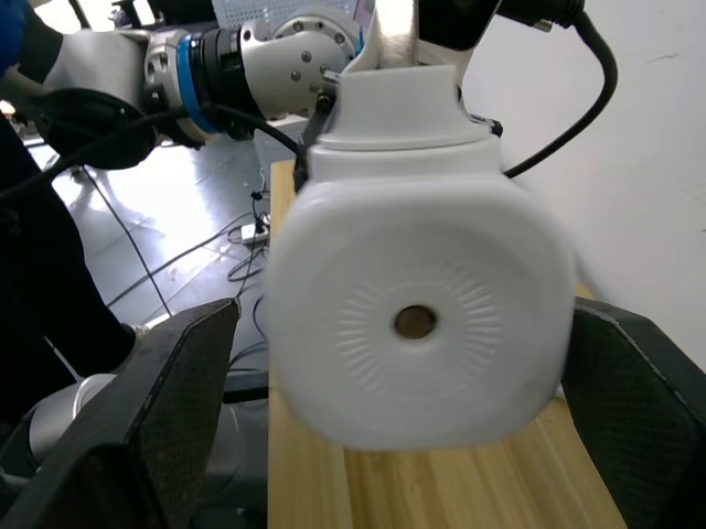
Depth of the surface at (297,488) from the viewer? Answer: 27.2 cm or so.
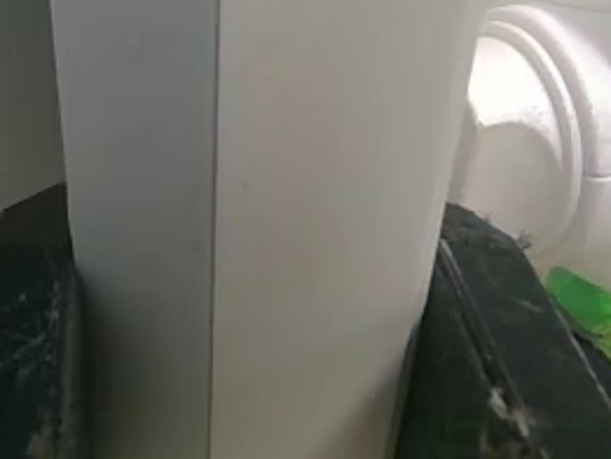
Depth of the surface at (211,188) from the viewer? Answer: 6.2 cm or so.
